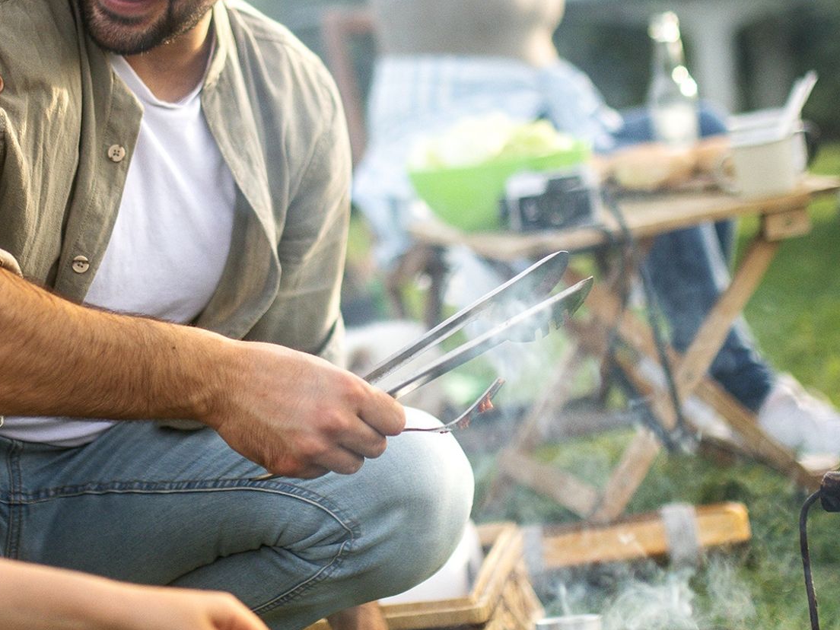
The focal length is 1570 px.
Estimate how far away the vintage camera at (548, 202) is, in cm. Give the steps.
Endpoints: (504, 204), (593, 194)
Real span ≈ 24.3 cm
Apparent span = √((593 - 504)² + (204 - 194)²) = 90 px
Depth = focal length · real span / apparent span = 1570 · 24.3 / 90 = 423.9 cm
